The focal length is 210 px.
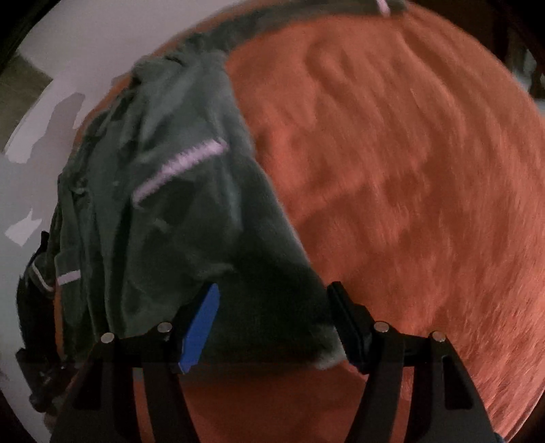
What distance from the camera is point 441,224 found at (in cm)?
10.6

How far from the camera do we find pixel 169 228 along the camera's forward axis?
14.7cm

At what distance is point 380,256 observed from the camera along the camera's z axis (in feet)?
0.38

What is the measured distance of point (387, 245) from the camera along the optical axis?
115 millimetres

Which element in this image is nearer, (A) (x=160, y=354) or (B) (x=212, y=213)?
(A) (x=160, y=354)

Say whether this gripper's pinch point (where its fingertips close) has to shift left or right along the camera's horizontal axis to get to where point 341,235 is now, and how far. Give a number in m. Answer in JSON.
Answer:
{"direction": "right", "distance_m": 0.042}

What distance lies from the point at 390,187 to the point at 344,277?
0.222 ft

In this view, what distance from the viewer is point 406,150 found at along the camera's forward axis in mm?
127

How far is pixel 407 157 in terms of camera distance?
0.12 m

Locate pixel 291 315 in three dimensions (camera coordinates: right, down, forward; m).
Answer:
(0.011, 0.053, 0.118)

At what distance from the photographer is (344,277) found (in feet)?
0.39

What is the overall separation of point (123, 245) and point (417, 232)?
0.24 meters

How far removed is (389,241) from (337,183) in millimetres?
51

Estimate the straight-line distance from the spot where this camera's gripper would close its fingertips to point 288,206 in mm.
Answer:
53

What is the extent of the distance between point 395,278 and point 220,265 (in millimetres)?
113

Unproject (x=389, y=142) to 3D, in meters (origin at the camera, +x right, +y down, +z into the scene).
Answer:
(0.090, -0.066, 0.132)

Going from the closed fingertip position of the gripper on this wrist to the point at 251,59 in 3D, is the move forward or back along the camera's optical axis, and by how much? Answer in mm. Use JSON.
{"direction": "forward", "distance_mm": 99}

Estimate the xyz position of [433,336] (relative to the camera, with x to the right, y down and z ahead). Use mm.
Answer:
(71, 48, 62)

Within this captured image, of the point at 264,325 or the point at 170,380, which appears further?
the point at 264,325

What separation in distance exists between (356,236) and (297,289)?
0.05 m

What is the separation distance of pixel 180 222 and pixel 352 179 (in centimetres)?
12.7

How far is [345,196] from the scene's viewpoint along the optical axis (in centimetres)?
13.0

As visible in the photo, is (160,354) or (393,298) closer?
(160,354)

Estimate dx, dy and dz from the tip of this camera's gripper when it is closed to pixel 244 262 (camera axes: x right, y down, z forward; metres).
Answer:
(-0.019, -0.014, 0.007)

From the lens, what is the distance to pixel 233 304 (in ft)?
0.42
